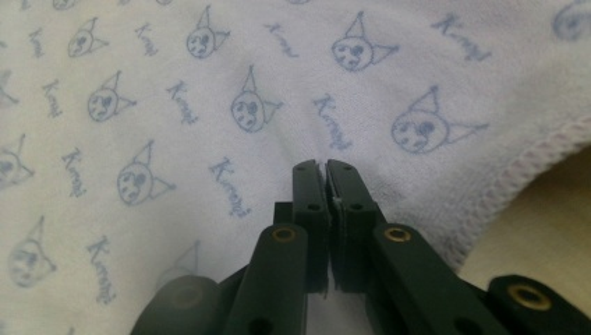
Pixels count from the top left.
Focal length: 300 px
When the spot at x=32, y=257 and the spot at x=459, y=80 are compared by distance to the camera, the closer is the spot at x=459, y=80.
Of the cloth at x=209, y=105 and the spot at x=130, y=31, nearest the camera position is the cloth at x=209, y=105.
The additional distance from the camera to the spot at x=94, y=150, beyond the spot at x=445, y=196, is 8.0 centimeters.
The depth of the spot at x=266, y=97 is 15.4 centimeters.
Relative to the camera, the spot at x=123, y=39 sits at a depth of 19.3 centimeters.
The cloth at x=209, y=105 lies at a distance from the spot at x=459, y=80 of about 12.1 centimeters.
